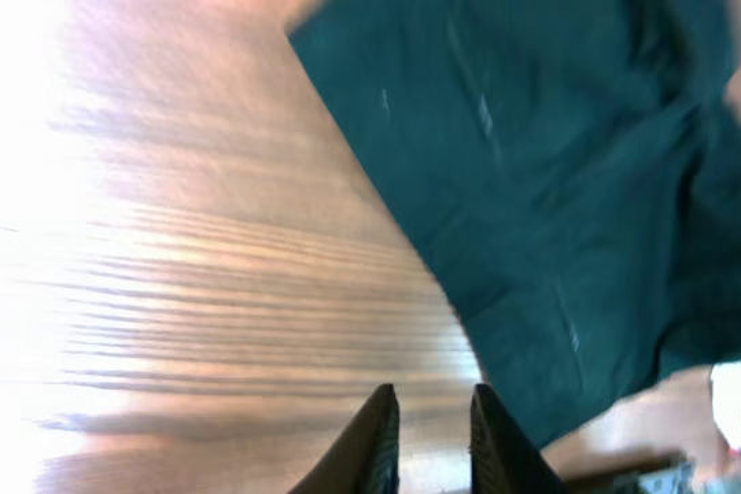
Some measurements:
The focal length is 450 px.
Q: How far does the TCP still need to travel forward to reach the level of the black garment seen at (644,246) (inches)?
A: 12.6 in
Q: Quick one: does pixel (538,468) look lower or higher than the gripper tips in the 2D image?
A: lower
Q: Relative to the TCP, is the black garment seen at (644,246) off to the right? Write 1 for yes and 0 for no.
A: 1
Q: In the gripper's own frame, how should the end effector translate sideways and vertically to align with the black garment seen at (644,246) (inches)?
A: 7.9 in to the right; 4.6 in down
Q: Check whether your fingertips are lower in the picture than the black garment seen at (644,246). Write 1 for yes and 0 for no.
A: 1
